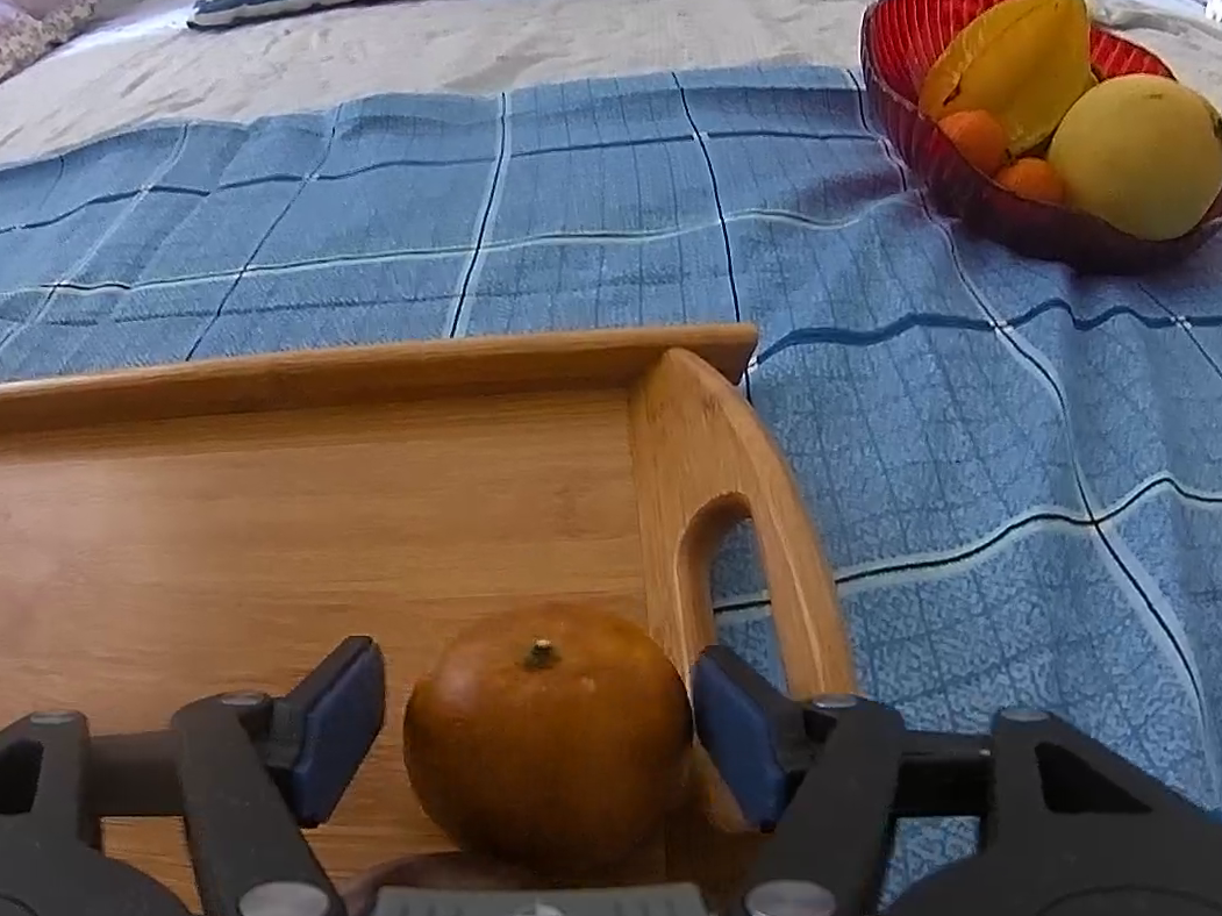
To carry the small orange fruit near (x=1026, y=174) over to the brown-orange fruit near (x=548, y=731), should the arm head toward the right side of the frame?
no

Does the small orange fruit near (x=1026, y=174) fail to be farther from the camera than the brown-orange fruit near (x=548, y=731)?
no

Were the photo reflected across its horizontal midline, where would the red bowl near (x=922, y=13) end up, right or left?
right

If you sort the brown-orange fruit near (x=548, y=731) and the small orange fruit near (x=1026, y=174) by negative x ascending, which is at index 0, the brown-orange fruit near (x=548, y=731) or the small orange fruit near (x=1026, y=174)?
the small orange fruit

